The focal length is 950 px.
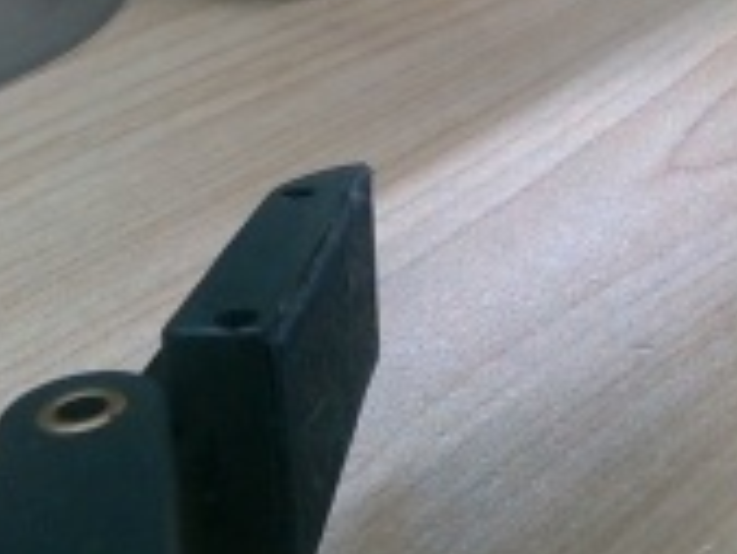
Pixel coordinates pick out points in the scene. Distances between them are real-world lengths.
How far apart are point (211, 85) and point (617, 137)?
0.07 meters

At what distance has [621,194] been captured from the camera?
14.4 centimetres

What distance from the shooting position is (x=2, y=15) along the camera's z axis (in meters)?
0.17

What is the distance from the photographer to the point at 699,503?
0.386ft

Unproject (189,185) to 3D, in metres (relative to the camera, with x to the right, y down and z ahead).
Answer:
(-0.026, -0.014, 0.148)

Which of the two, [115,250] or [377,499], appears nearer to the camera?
[377,499]

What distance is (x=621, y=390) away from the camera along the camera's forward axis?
0.13m

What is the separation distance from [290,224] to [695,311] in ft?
0.23

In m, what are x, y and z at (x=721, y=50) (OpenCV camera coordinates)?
(0.063, -0.041, 0.160)

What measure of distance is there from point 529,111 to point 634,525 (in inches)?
2.73

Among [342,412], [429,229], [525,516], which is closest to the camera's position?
[342,412]

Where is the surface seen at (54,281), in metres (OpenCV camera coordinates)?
(-0.042, 0.000, 0.140)

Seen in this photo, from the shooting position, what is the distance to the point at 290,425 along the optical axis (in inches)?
2.89

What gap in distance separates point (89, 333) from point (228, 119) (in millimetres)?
41

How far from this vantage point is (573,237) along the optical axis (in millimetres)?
140

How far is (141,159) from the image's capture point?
0.15 meters

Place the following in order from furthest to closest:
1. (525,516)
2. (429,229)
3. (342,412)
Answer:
1. (429,229)
2. (525,516)
3. (342,412)

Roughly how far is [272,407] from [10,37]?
11.7cm

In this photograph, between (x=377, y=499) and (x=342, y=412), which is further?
(x=377, y=499)

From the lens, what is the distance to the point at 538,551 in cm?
11.6

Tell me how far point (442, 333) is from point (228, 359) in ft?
0.21

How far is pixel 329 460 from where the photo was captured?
86 mm

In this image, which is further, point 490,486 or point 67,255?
point 67,255
